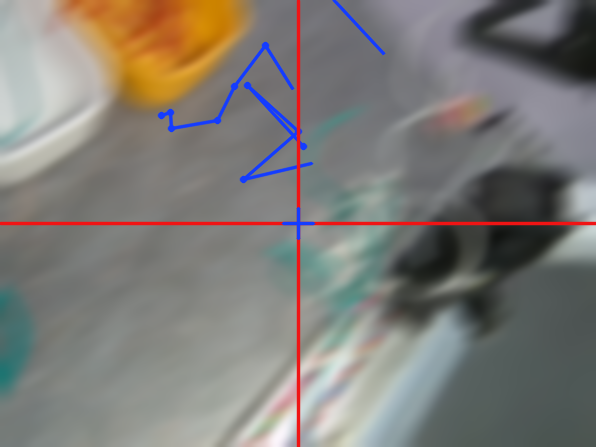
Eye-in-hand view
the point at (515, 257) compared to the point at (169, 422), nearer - The point at (169, 422)
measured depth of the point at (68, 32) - 35.8 centimeters
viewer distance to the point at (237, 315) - 39.8 centimeters
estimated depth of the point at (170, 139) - 43.1 centimeters
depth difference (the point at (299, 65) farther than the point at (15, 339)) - 28.8 centimeters
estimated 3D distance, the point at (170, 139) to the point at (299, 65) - 22.4 centimeters
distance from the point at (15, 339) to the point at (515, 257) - 44.3 centimeters
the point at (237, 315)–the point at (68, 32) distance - 30.1 centimeters
